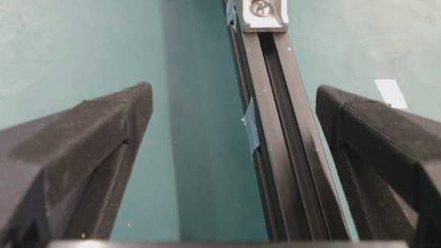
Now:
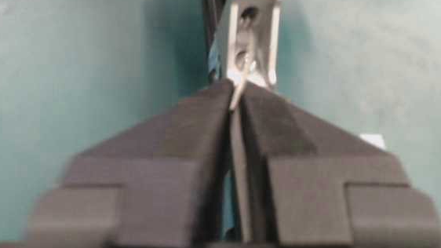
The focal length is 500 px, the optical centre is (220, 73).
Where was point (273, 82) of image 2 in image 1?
[286, 21]
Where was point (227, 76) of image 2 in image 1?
[244, 20]
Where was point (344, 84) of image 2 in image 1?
[356, 38]
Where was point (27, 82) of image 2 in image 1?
[63, 50]
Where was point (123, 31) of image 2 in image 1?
[146, 4]
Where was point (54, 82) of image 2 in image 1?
[87, 49]
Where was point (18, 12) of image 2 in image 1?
out of view
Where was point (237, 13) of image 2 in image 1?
out of view
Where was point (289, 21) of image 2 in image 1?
out of view
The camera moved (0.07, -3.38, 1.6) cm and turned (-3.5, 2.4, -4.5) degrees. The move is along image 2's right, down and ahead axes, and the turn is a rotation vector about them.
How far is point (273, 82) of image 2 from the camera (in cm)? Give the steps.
Match in image 1: (286, 21)
Lens distortion: small
Without the rotation = (286, 21) rotated by (3.5, -2.4, 4.5) degrees = (270, -5)
Parallax in y = -5 - 82 = -87 px
Pixels from centre = -5 - 73 = -78 px
Depth = (focal length * move down - pixels from centre * move ahead) / parallax = (500 * (-3.38) - (-78) * 1.6) / (-87) = (-1690 - (-124.8)) / (-87) = -1565.2 / (-87) = 18.0 cm
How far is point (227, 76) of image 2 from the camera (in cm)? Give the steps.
Match in image 1: (244, 20)
Lens distortion: small
Without the rotation = (244, 20) rotated by (3.5, -2.4, 4.5) degrees = (228, -10)
Parallax in y = -10 - 76 = -86 px
Pixels from centre = -10 - 73 = -83 px
Depth = (focal length * move down - pixels from centre * move ahead) / parallax = (500 * (-3.38) - (-83) * 1.6) / (-86) = (-1690 - (-132.8)) / (-86) = -1557.2 / (-86) = 18.1 cm
